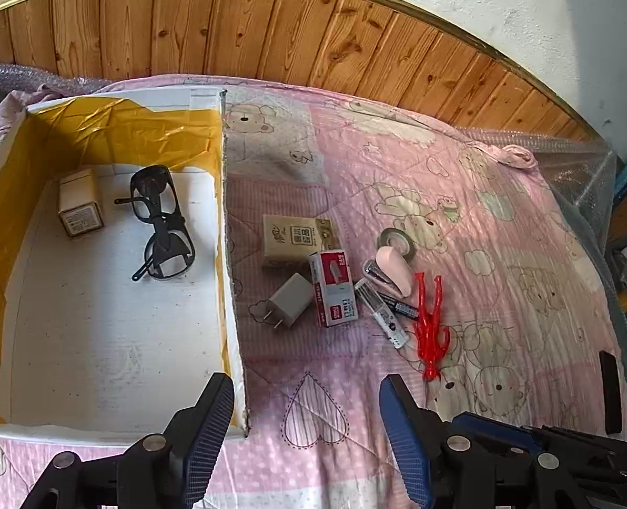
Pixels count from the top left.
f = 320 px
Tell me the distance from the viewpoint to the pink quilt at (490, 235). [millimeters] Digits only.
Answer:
483
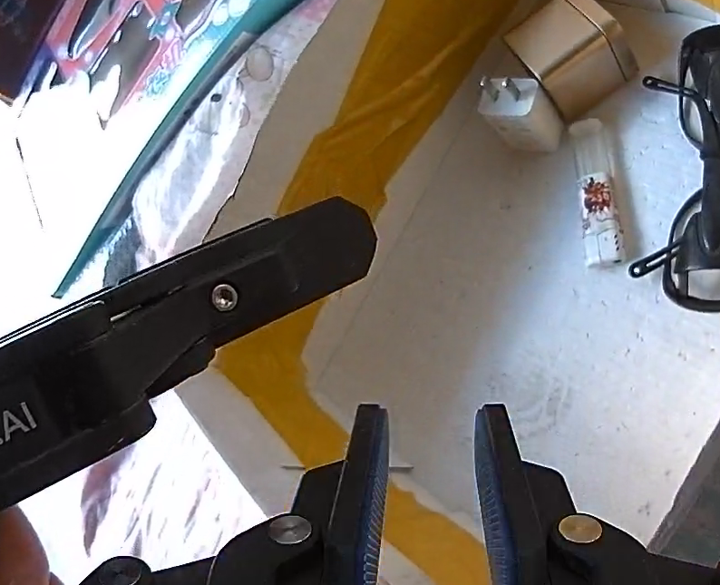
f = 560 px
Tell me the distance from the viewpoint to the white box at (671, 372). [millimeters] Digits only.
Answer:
219
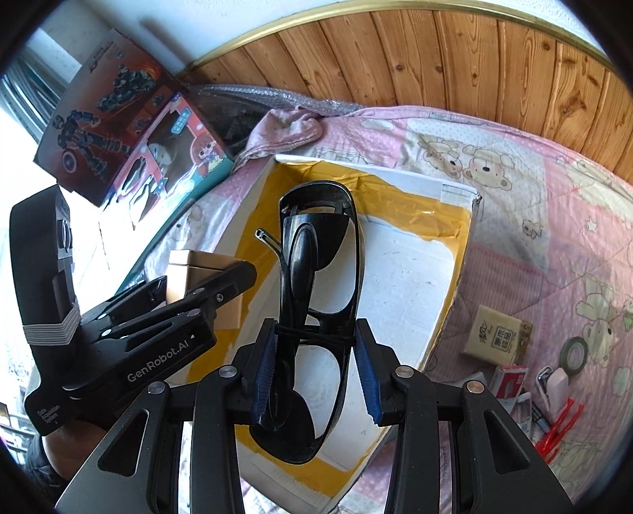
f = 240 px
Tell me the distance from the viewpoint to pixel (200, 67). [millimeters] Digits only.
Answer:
415
